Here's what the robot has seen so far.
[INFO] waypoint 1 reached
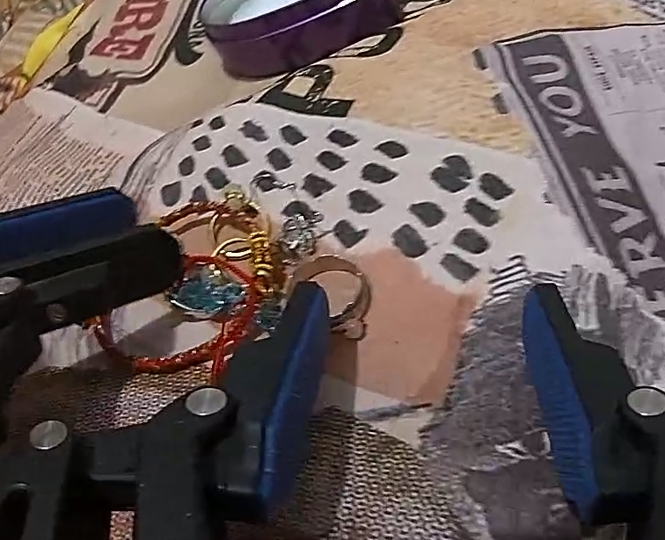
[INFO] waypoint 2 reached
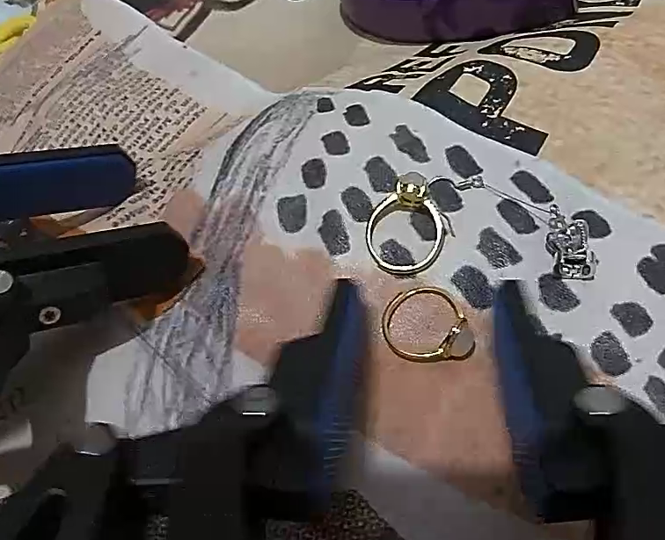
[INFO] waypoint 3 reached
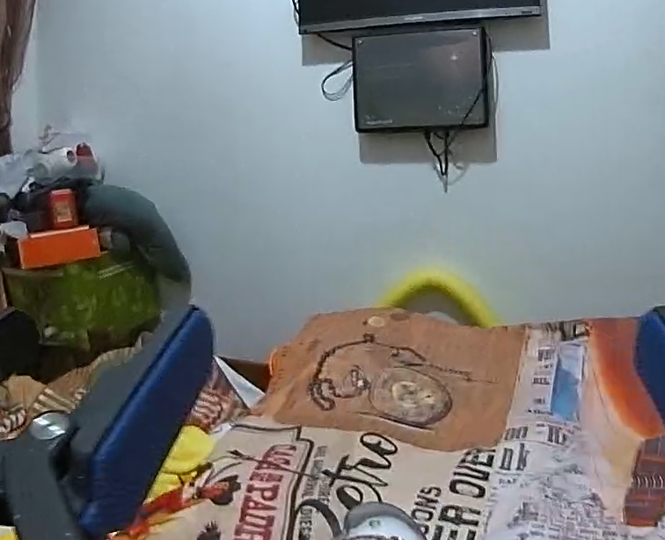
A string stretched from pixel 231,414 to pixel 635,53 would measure one hundred forty-four centimetres.
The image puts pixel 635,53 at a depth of one hundred twenty-eight centimetres.
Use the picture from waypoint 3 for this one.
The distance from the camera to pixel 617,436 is sixty-nine centimetres.
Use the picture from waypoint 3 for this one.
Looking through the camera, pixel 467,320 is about one hundred sixty-four centimetres away.
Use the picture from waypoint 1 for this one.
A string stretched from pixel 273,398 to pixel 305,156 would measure eleven centimetres.
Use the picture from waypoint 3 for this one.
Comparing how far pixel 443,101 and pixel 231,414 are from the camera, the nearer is pixel 231,414.
